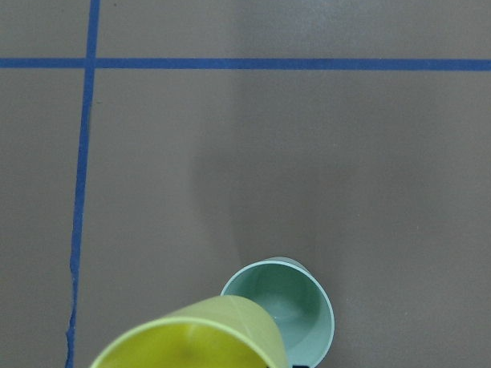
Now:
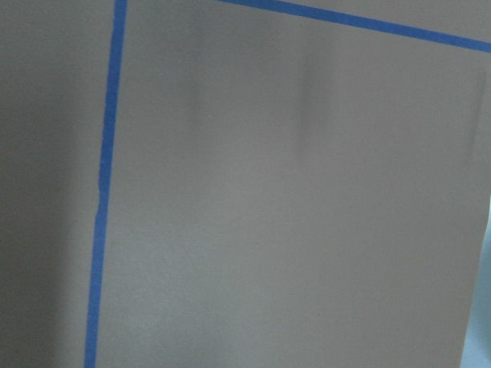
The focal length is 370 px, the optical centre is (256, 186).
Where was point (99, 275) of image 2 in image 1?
out of view
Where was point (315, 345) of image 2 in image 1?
out of view
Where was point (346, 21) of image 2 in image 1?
out of view
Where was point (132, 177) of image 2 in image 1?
out of view
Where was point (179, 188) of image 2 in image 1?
out of view
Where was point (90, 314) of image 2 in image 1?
out of view
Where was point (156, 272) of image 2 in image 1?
out of view
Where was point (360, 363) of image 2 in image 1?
out of view
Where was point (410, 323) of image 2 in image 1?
out of view
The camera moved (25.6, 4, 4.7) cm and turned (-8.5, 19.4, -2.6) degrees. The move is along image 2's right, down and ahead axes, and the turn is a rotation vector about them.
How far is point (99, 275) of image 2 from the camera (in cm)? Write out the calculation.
Match in image 1: out of view, so can't triangulate
Estimated depth ~ 33.1 cm
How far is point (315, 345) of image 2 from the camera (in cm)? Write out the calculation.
Match in image 1: out of view, so can't triangulate
Estimated depth ~ 38.8 cm
